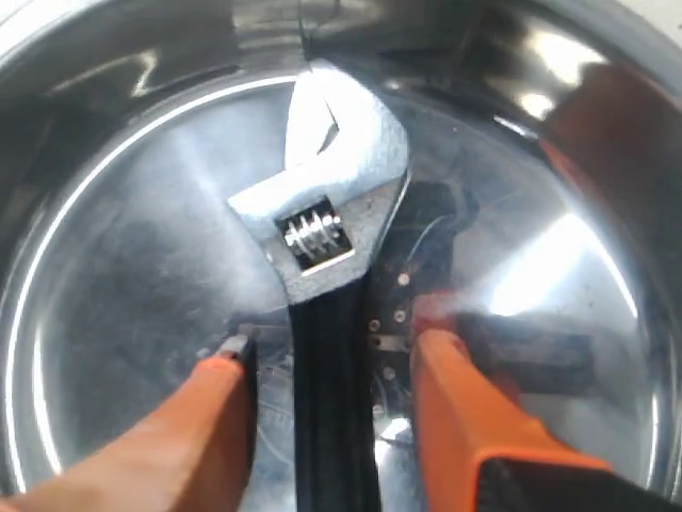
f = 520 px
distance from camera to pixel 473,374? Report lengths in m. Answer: In this image, the depth of pixel 473,374 is roughly 0.097 m.
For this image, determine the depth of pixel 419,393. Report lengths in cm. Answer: Pixel 419,393 is at a depth of 11.1 cm.
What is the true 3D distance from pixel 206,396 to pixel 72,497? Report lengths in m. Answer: Measured in 3D, the distance from pixel 206,396 to pixel 72,497 is 0.029 m.
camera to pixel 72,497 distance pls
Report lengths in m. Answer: The z-distance from the camera to pixel 72,497 is 0.060 m.
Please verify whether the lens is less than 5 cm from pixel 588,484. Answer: No.
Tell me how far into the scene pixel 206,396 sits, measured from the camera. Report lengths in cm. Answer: In camera coordinates, pixel 206,396 has a depth of 8.8 cm.
